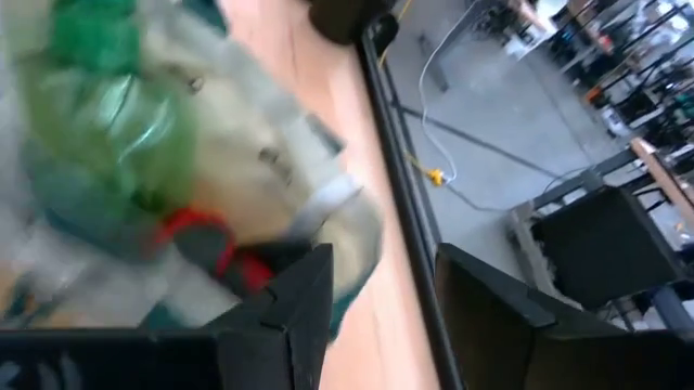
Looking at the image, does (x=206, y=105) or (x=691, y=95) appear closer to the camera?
(x=206, y=105)

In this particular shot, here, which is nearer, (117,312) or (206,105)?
(117,312)

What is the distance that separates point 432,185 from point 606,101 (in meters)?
4.870

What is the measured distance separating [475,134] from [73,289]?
2.967 metres

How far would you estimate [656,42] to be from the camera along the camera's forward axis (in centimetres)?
474.8

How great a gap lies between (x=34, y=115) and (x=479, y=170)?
263.6 cm

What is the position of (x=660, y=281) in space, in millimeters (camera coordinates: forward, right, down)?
(1645, 1487, 401)

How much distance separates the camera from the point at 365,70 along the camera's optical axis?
52.2 centimetres

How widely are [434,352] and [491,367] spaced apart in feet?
0.958

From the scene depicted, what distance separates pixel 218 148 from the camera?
0.172 meters

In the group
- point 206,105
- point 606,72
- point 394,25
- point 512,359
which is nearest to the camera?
point 512,359

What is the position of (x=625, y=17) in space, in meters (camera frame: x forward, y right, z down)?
(4.888, 3.909, -2.534)

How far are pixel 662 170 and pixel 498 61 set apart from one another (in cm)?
289.6

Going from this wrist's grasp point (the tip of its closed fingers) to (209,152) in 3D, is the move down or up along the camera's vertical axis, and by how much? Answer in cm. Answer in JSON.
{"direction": "up", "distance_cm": 4.1}

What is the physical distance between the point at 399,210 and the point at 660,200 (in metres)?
2.586

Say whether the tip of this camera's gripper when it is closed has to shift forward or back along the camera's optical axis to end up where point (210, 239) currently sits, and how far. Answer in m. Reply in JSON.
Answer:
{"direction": "forward", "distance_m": 0.066}

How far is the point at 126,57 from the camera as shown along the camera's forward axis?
15.8cm

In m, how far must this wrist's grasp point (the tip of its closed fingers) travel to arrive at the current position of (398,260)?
0.271

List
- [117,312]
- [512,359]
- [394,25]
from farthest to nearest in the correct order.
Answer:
[394,25], [117,312], [512,359]

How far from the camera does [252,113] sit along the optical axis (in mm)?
179

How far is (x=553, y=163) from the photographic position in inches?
140.09

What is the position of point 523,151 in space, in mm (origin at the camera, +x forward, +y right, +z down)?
(3262, 1638, -430)

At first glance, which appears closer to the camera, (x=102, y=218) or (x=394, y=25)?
(x=102, y=218)

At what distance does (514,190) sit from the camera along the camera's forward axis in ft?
8.864

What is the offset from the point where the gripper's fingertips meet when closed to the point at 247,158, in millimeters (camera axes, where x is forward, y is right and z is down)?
(64, -60, -37)

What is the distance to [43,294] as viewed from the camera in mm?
139

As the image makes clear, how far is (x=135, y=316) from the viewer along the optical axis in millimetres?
150
